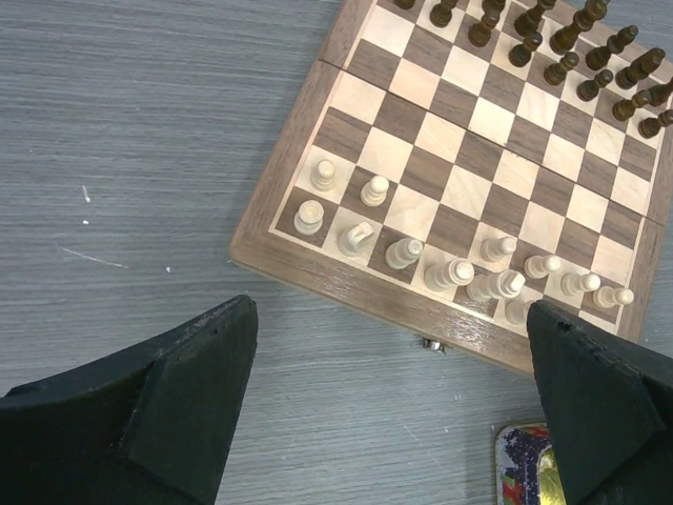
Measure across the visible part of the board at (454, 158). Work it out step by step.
Actual span ≈ 28.8 cm
Edges: (297, 97), (662, 239)
Span in the image = √((662 - 297)² + (239 - 97)²) = 392 px
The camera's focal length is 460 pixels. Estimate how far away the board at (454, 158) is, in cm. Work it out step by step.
Depth = focal length × actual span / span in the image = 460 × 28.8 / 392 = 33.8 cm
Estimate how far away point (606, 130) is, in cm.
35.1
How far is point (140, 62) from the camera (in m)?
0.297
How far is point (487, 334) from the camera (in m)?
0.303
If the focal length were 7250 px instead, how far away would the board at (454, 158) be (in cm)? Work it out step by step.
Depth = focal length × actual span / span in the image = 7250 × 28.8 / 392 = 532.7 cm
